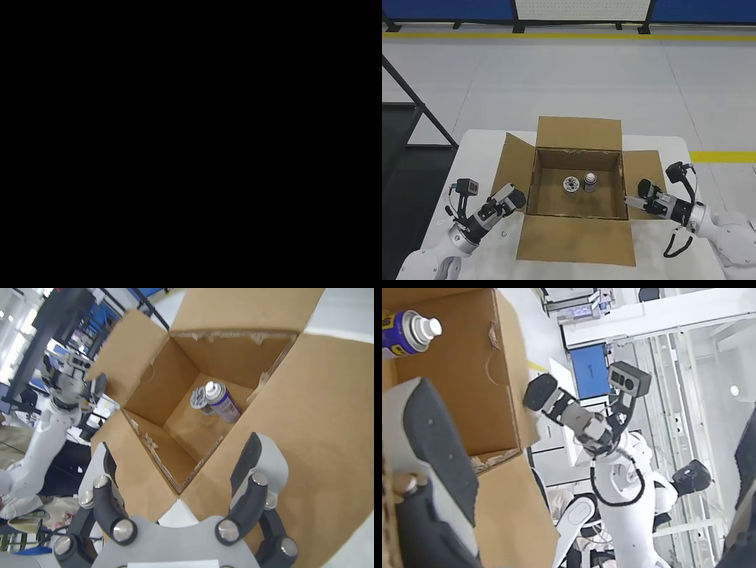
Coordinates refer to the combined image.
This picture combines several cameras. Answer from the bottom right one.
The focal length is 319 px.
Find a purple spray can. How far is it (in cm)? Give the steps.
Position in the image: (409, 331)
Edges: (406, 310), (413, 354)
Apparent size = sqrt((413 - 406)^2 + (354 - 310)^2) = 45 px
True size ≈ 4.7 cm
Distance = focal length * true size / apparent size = 319 * 4.7 / 45 = 33.3 cm
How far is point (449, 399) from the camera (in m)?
0.437
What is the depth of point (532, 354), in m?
4.464
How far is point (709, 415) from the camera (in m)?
6.755
